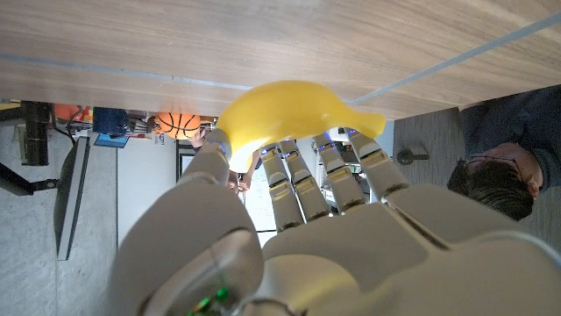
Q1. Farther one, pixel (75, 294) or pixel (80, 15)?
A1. pixel (75, 294)

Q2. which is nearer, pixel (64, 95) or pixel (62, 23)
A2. pixel (62, 23)

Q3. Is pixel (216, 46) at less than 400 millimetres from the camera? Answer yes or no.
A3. yes

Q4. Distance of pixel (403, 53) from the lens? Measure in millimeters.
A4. 221

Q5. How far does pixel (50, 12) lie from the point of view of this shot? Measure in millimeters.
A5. 174

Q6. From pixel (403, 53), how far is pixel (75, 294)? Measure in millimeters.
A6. 2243

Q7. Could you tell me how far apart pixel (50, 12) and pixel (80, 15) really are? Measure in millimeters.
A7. 25

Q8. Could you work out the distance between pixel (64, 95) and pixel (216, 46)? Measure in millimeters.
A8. 424

